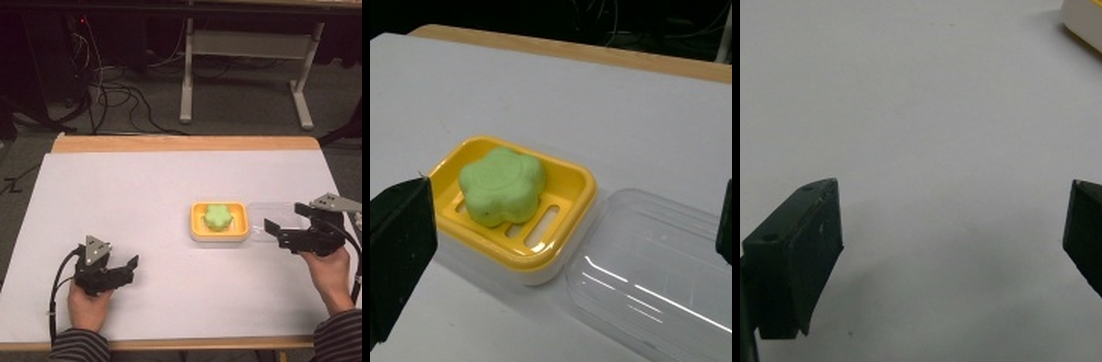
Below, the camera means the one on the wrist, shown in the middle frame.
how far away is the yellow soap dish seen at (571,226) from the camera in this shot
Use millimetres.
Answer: about 216 mm
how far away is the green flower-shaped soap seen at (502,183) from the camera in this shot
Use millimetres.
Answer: about 233 mm
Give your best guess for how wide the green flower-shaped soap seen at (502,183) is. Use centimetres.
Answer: about 6.4 cm
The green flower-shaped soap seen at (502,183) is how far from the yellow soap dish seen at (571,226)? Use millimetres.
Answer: about 58 mm
